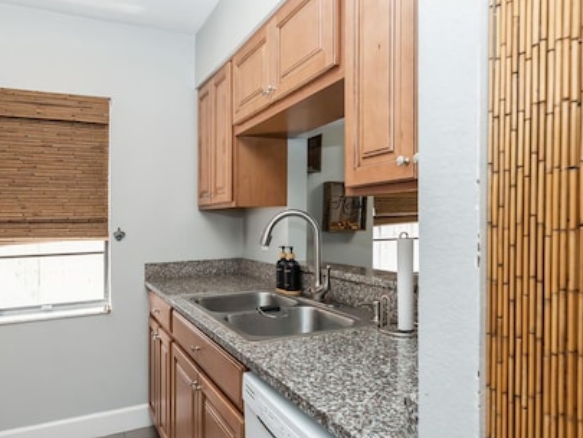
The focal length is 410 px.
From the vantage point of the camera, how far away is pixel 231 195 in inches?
94.9

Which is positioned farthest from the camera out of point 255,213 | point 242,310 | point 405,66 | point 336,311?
point 255,213

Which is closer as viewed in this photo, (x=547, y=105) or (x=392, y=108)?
(x=547, y=105)

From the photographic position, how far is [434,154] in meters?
0.65

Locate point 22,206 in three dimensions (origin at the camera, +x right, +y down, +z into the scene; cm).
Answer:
(-166, -8, 234)

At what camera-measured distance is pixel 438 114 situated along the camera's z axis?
64 cm

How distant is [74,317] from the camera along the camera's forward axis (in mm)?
2522

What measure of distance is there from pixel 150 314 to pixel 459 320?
7.99 feet

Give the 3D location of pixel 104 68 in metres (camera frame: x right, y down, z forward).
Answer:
(-1.25, -1.00, 2.60)

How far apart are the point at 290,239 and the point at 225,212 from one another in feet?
2.58

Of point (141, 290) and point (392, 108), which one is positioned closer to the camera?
point (392, 108)

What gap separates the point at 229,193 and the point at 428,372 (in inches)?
74.7

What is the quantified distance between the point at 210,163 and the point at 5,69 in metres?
1.37

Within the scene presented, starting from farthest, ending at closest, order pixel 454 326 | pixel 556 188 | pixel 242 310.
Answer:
1. pixel 242 310
2. pixel 454 326
3. pixel 556 188

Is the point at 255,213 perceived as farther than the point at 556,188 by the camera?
Yes

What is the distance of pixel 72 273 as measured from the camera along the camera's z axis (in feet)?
8.64

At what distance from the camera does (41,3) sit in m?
2.33

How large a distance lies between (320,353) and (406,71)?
0.86 m

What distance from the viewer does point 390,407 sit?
3.13ft

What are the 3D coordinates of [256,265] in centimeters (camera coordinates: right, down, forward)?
(-25, 32, 281)

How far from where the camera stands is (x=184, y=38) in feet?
9.39

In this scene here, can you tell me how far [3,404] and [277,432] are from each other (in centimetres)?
218

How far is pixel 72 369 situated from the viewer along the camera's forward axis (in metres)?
2.50
